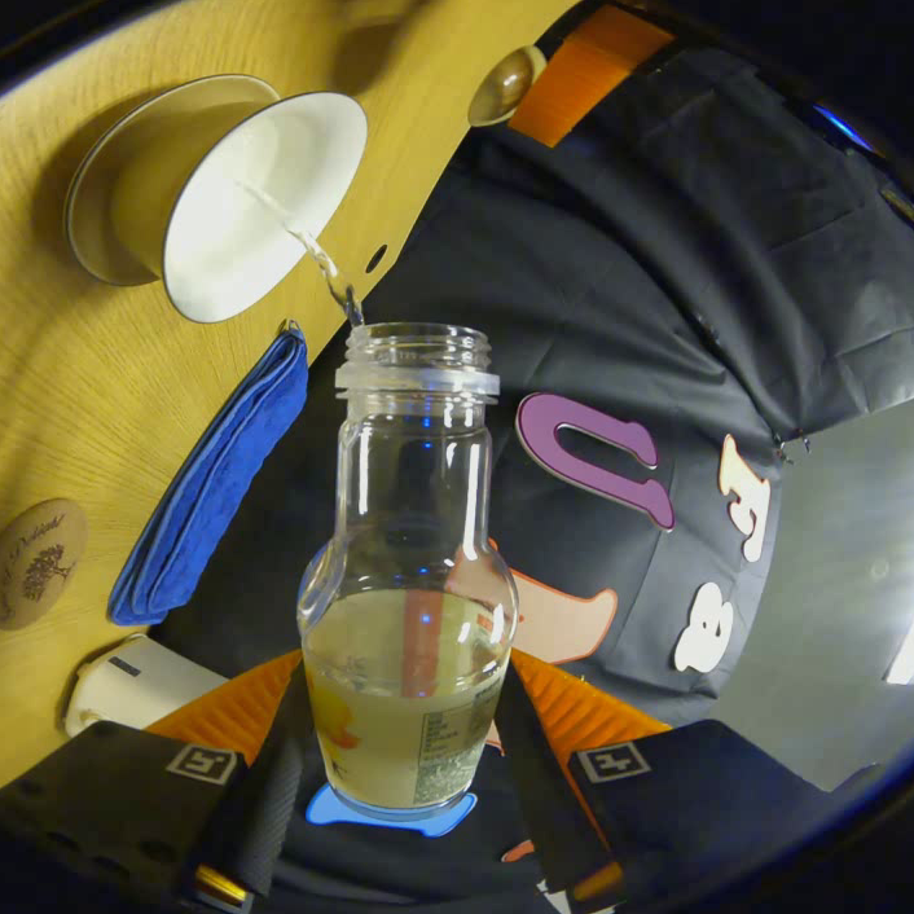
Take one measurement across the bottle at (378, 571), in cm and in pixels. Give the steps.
Actual size ≈ 5.4 cm
Edge pixels: (306, 571), (509, 571)
Size in pixels = 509 − 306 = 203 px
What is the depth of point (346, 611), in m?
0.10
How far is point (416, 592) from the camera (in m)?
0.09
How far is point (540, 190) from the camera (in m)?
0.65
